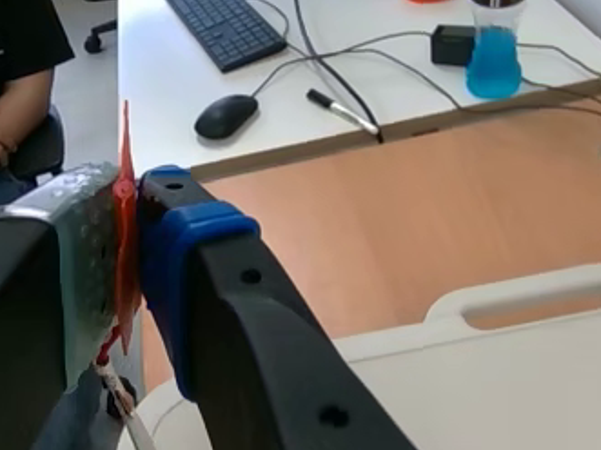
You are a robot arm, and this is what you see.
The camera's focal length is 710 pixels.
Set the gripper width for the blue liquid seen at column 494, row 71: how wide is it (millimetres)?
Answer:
59 millimetres
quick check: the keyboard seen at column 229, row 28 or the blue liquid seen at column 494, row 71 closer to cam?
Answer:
the blue liquid
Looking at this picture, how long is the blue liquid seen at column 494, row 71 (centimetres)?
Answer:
9.3 centimetres
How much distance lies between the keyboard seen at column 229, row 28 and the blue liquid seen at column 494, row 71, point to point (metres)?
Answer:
0.447 metres
